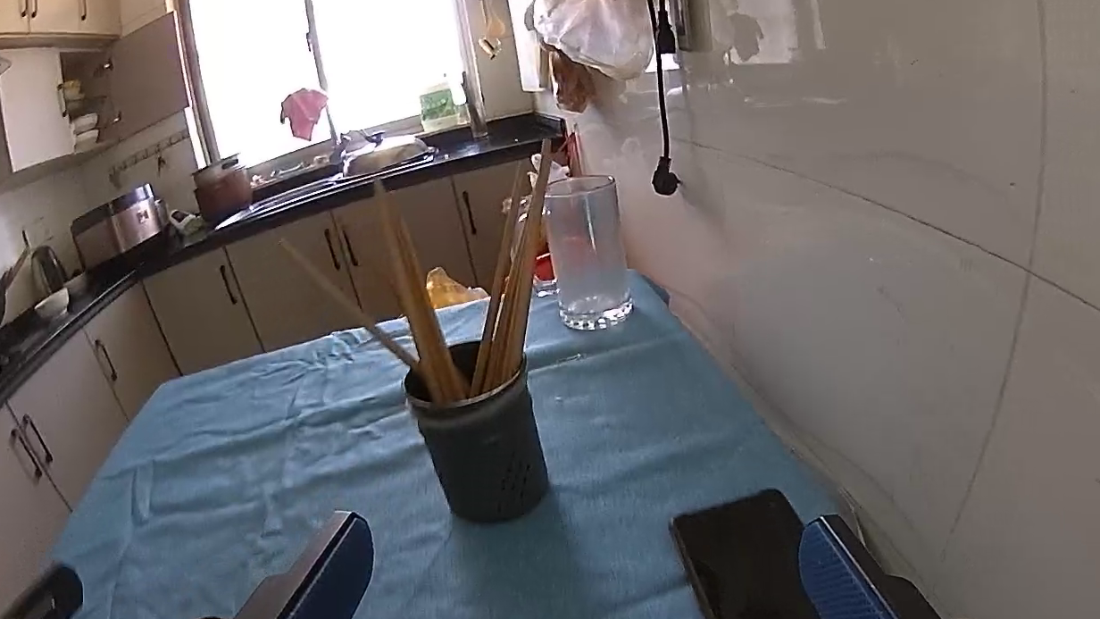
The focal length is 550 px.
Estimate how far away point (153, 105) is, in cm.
146.2
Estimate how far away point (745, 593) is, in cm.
26.6
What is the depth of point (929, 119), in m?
0.284
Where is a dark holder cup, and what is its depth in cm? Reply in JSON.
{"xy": [484, 444], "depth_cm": 31.8}
